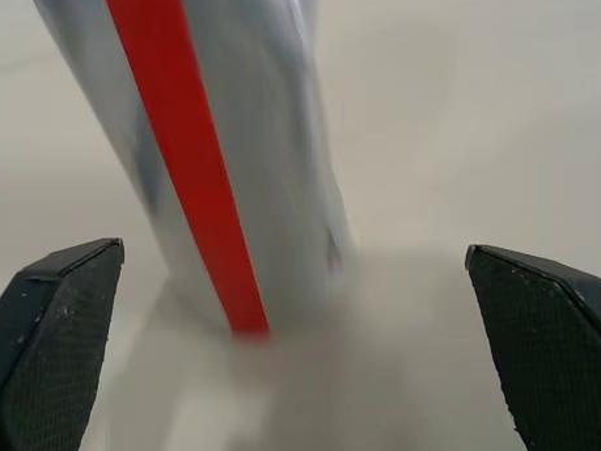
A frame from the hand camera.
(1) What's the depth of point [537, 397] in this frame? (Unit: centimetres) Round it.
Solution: 8 centimetres
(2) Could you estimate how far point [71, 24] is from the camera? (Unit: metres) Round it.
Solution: 0.08 metres
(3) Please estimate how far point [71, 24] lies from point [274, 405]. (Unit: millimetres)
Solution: 100 millimetres
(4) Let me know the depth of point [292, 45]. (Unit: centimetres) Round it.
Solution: 9 centimetres
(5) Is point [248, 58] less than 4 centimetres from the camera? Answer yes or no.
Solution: No
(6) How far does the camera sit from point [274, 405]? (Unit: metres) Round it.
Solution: 0.13 metres
